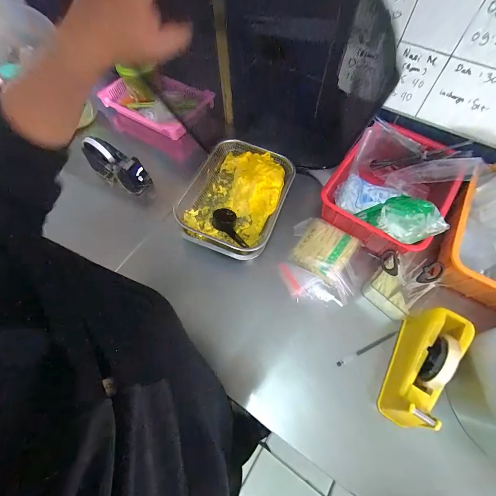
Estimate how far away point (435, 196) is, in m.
0.540
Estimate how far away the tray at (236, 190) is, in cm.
64.6
